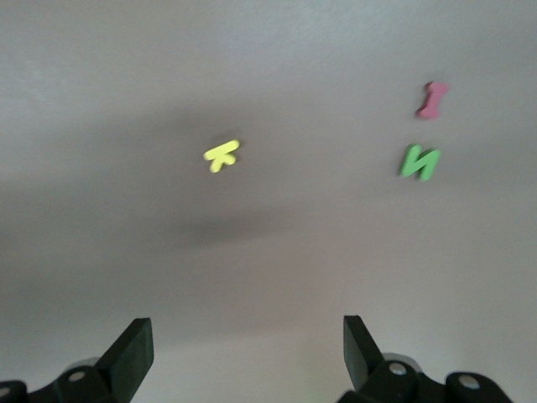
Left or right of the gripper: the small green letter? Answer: right
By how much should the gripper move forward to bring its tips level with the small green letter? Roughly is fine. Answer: about 16 centimetres
